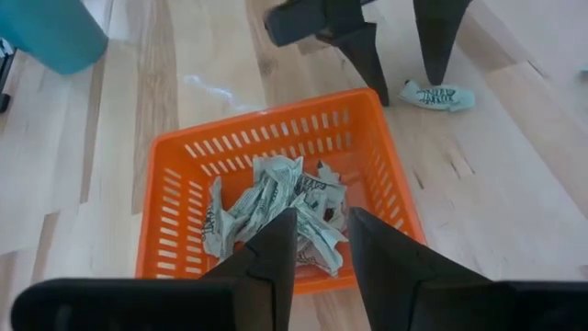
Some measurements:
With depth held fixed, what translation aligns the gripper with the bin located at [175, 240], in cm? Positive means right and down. [-8.8, +5.6]
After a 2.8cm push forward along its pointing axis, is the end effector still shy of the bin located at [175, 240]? Yes
